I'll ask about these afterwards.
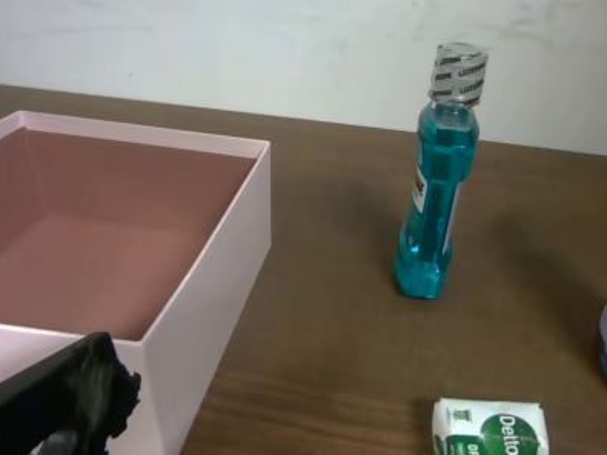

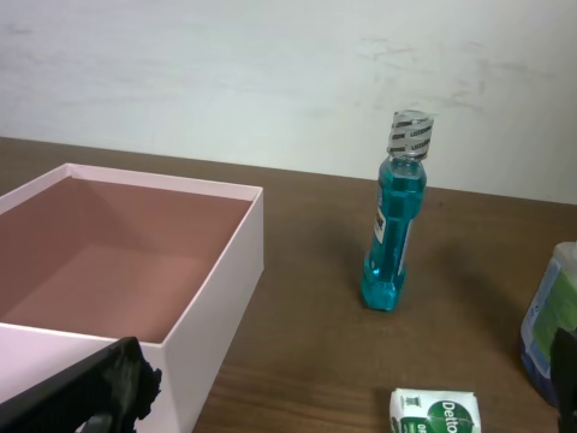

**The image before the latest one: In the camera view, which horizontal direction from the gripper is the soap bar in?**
right

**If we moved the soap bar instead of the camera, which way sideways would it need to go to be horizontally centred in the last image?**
left

